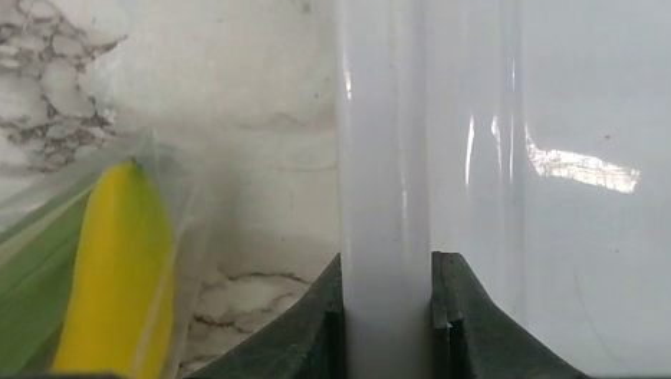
distance camera the spot at (141, 190)
a) 21.0 cm b) 41.5 cm c) 162.4 cm d) 82.1 cm
a) 21.0 cm
distance camera the spot at (476, 190)
a) 4.6 cm b) 14.4 cm c) 8.2 cm d) 25.3 cm
d) 25.3 cm
distance camera the spot at (546, 122)
a) 12.1 cm b) 24.7 cm
b) 24.7 cm
distance camera the spot at (555, 280)
a) 13.5 cm b) 25.3 cm
b) 25.3 cm
distance camera the spot at (19, 73)
a) 5.5 cm b) 26.3 cm c) 57.7 cm d) 12.0 cm
b) 26.3 cm
